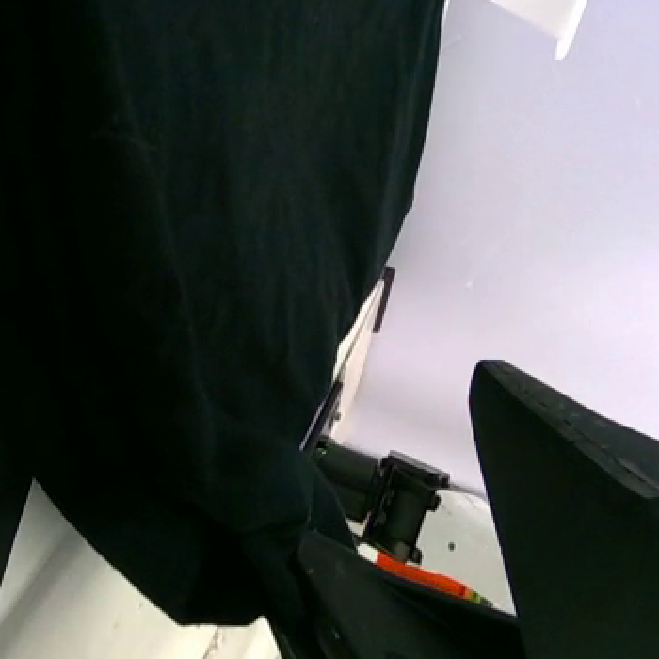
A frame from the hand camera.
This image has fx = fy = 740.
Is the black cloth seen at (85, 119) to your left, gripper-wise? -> Yes.
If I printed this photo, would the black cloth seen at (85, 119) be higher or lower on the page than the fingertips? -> Higher.
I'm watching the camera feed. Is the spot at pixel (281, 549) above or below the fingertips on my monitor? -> Below.
